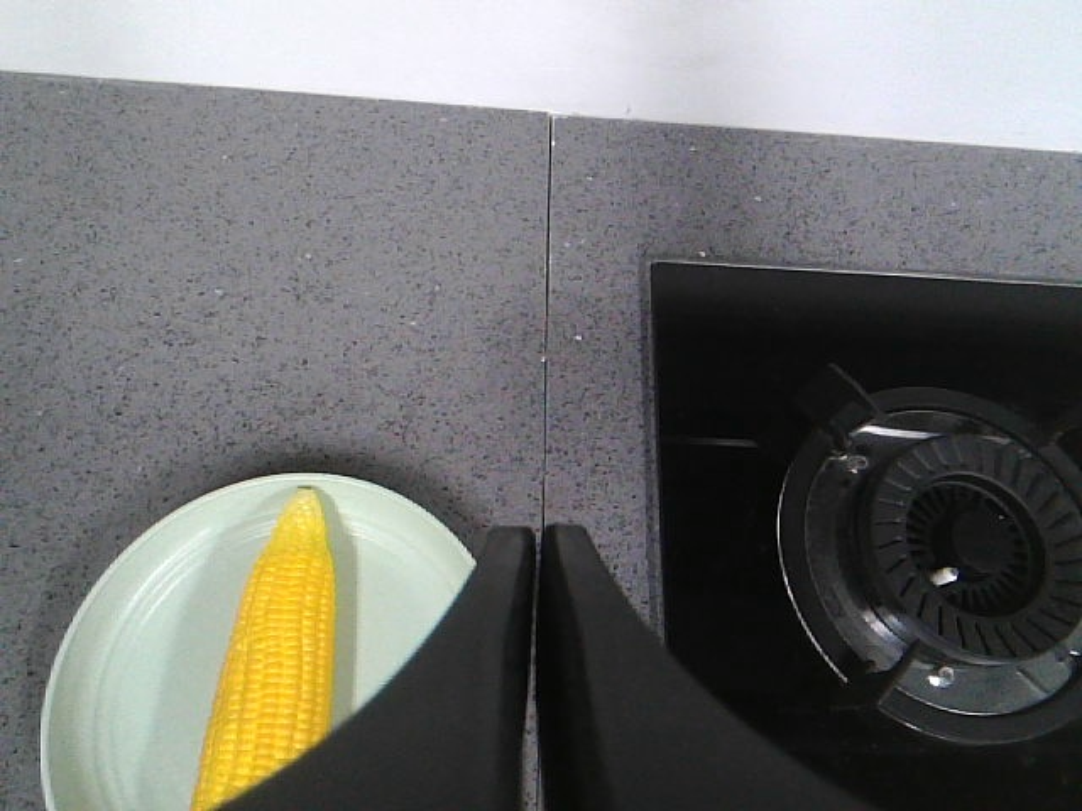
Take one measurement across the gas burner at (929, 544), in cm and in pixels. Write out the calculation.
True size ≈ 17.3 cm
Opposite edges: (929, 389), (929, 734)
Size in pixels = 734 − 389 = 345 px
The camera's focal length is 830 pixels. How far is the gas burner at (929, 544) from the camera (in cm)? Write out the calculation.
Distance = focal length × true size ÷ size in pixels = 830 × 17.3 ÷ 345 = 41.6 cm
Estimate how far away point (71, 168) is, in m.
0.477
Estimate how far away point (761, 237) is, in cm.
50.1
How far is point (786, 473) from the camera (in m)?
0.436
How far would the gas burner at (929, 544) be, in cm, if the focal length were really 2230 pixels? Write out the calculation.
Distance = focal length × true size ÷ size in pixels = 2230 × 17.3 ÷ 345 = 111.8 cm
